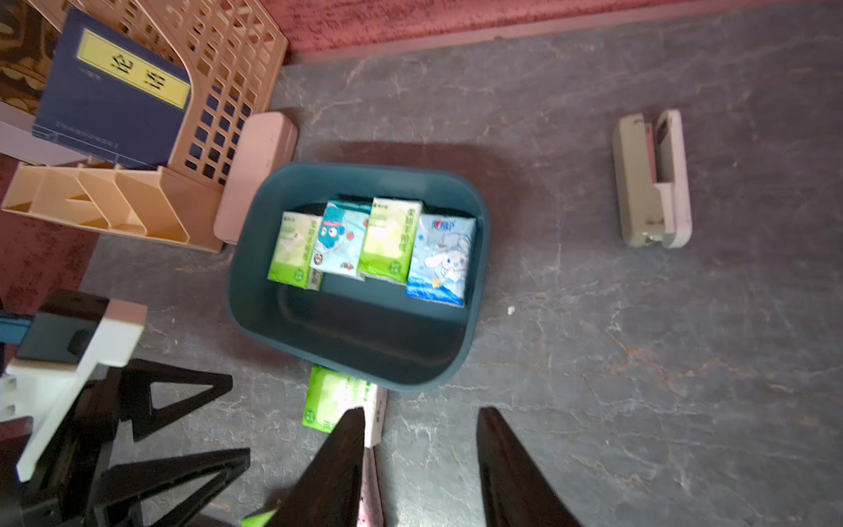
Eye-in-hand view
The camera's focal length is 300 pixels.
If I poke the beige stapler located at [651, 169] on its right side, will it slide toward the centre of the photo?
yes

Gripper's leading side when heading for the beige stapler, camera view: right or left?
right

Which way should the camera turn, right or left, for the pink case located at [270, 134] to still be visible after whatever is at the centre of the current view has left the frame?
left

